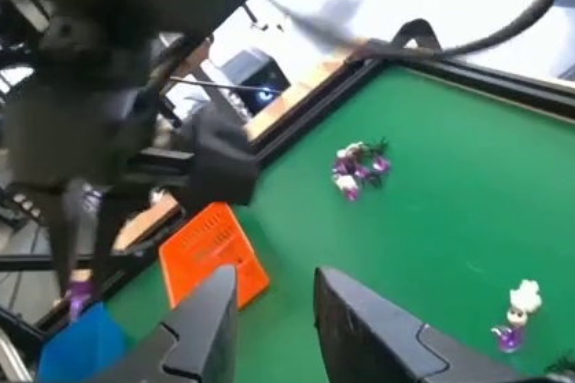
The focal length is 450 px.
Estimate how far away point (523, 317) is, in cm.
31.7
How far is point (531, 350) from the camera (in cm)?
30.5
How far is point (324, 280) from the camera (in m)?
0.098
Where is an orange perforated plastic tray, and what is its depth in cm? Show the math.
Position in the image: (209, 245)
Edge pixels: (166, 289), (249, 243)
Span in pixels = sqrt((249 - 166)^2 + (289 - 243)^2) = 95 px
Actual span ≈ 12.5 cm
Depth = focal length * actual span / span in pixels = 450 * 12.5 / 95 = 59.2 cm
